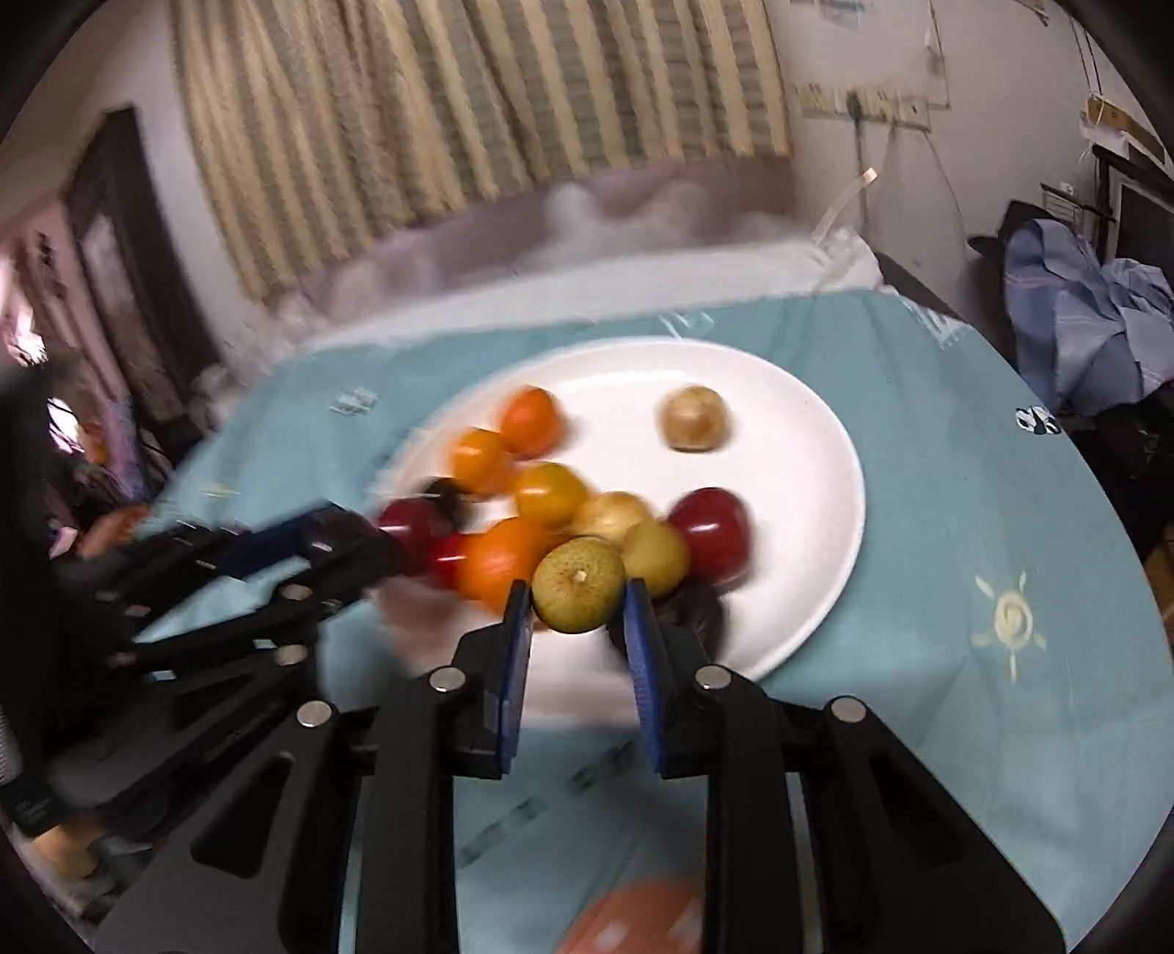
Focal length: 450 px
1. is the yellow-green fruit thinner than 0.4 inches across
Return JSON.
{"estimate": false}
